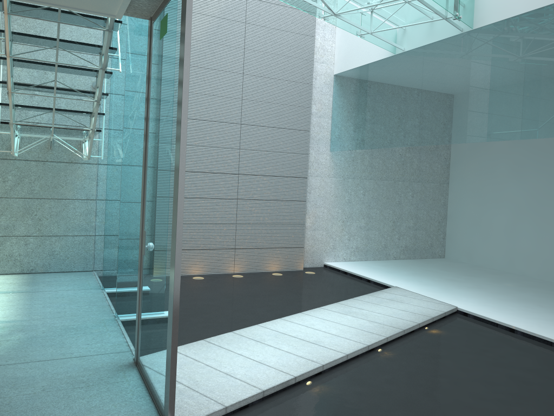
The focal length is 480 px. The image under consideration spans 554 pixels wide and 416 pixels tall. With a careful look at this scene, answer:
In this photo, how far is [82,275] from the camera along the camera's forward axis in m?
5.20

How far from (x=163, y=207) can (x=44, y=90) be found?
2343 mm

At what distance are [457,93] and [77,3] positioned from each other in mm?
3561

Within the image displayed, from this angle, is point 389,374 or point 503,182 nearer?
point 389,374

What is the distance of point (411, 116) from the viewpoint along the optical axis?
5273 mm

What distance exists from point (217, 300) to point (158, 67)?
269 cm

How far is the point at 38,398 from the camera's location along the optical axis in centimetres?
236

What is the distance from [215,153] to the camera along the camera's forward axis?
583 cm

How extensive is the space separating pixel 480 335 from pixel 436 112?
2227 mm

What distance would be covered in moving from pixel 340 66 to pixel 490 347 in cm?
420

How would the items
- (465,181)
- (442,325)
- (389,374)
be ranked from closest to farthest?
(389,374), (442,325), (465,181)

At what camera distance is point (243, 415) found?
2.41 meters

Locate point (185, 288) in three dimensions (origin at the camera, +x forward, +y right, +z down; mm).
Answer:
(5081, -966, 1027)

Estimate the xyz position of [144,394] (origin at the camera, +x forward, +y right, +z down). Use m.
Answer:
(2.46, -0.68, 1.04)

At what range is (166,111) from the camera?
2375 mm

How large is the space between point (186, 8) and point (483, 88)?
10.8 ft

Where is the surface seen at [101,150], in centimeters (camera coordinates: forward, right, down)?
(458, -167, -39)

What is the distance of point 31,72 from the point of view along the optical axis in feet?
16.7

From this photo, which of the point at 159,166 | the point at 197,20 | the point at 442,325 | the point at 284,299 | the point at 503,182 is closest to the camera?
the point at 159,166

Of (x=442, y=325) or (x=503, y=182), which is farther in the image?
(x=503, y=182)

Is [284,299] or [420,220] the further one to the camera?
[420,220]

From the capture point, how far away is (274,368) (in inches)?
114

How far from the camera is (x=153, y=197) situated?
2570 millimetres
